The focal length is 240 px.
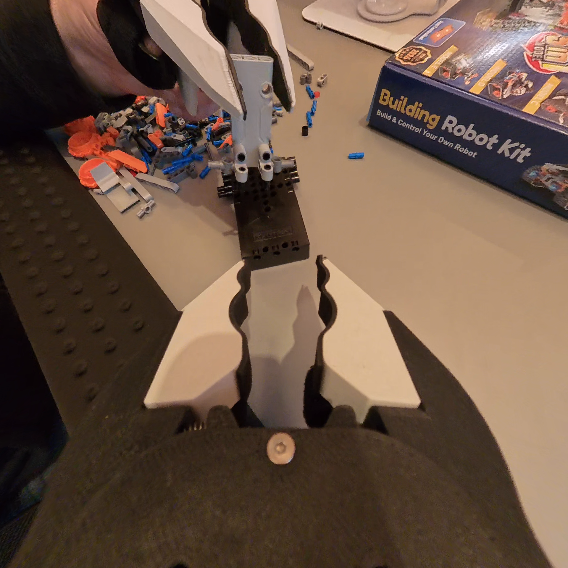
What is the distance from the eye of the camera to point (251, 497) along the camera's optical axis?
0.043 meters

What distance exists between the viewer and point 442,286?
7.68 inches

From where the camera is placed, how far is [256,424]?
0.163 metres

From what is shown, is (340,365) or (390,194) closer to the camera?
(340,365)

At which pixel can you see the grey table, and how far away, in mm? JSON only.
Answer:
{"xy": [430, 276], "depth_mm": 199}

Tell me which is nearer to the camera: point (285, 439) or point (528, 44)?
point (285, 439)

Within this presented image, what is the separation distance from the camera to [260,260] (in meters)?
0.203

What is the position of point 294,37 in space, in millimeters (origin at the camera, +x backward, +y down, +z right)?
(-365, -377, 16)

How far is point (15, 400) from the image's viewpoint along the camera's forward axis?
21.7cm

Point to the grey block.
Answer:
[252,123]

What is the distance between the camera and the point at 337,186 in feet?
0.805

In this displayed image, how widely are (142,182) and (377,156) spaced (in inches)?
10.35

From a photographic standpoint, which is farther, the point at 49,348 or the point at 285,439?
the point at 49,348

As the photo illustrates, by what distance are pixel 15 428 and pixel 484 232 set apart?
0.459 meters

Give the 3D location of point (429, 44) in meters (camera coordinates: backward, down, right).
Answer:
(-0.224, -0.225, 0.137)

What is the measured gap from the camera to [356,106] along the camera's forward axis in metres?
0.291

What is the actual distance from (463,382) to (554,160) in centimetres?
18.6

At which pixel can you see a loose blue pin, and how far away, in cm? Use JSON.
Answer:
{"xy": [356, 156], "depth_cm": 25.4}

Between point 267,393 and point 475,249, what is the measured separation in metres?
0.210

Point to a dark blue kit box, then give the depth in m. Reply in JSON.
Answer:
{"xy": [476, 101], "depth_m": 0.193}

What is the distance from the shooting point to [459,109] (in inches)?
8.04

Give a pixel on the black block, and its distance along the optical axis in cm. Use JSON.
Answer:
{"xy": [270, 221], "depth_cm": 20.7}
